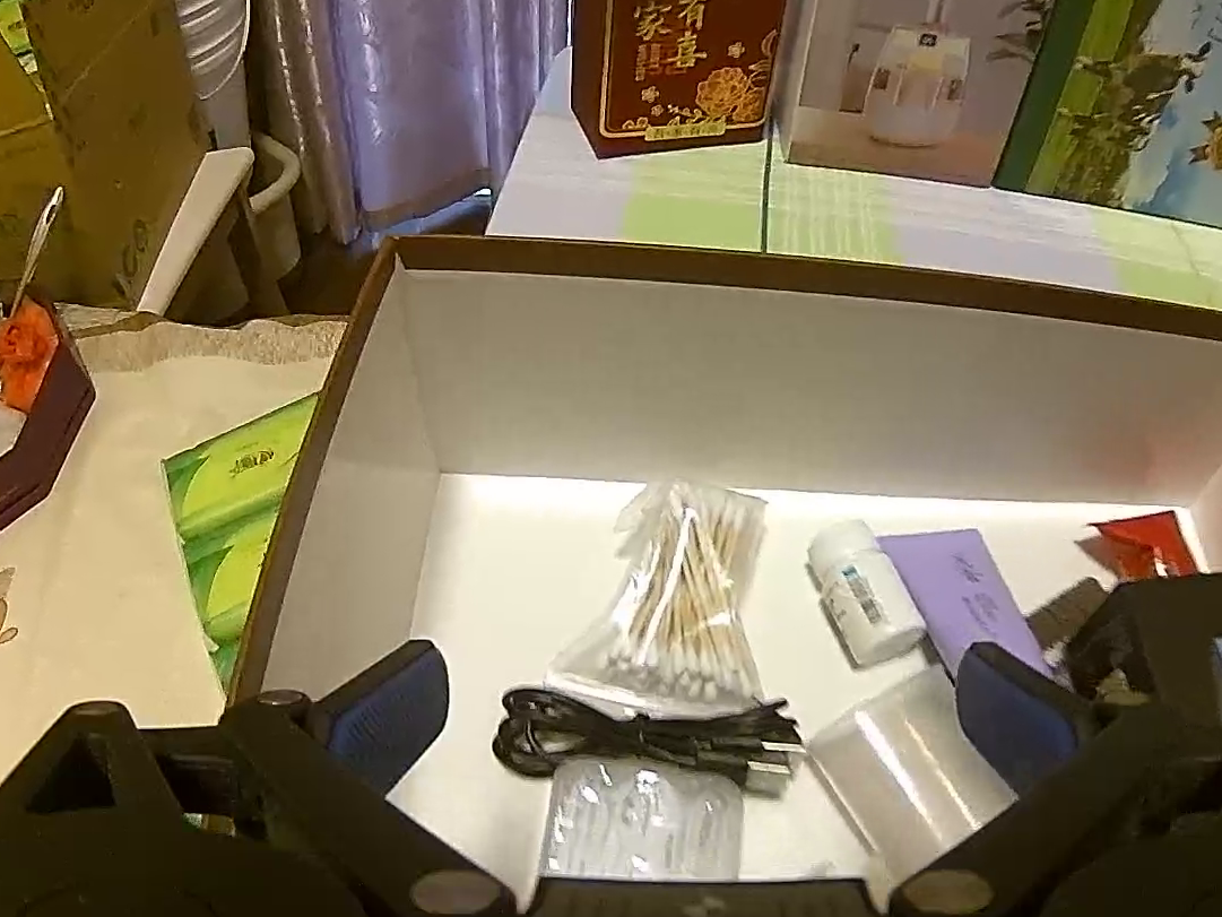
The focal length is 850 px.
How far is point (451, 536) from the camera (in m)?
0.30
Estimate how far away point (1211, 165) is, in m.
0.47
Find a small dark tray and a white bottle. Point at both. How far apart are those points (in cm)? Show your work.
Small dark tray: pixel (18, 481), depth ≈ 56.7 cm
White bottle: pixel (866, 598), depth ≈ 28.1 cm
Difference across the image ≈ 66.6 cm
Depth difference = 56.7 - 28.1 = 28.6 cm
Total distance = √(difference across the image² + depth difference²) = √(66.6² + 28.6²) = 72.5 cm
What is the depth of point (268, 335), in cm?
71.9
